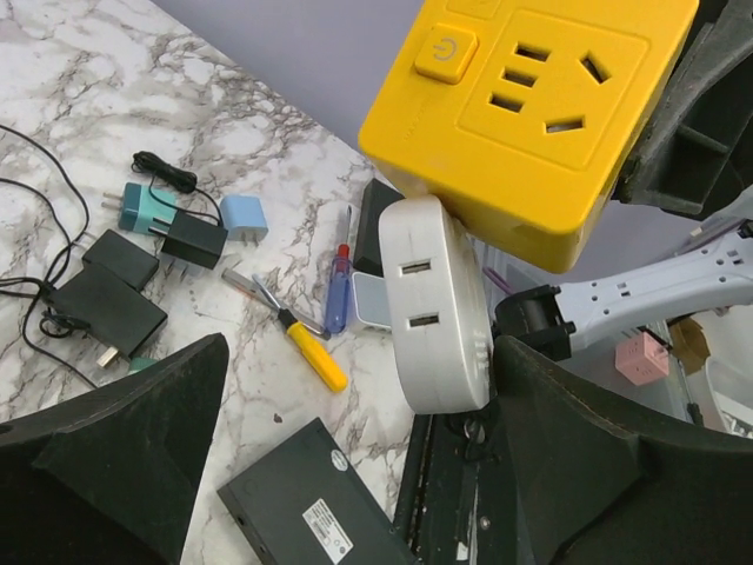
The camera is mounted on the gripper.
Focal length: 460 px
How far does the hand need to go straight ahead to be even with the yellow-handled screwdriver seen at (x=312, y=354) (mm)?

164 millimetres

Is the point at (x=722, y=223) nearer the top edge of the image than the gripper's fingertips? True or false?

True

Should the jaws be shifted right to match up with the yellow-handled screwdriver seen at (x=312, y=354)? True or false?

False

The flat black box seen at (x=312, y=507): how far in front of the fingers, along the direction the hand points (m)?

0.020 metres

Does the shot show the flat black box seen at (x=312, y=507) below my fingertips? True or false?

True

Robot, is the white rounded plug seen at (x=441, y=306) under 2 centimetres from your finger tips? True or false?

False

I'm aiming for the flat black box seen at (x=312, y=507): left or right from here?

Left

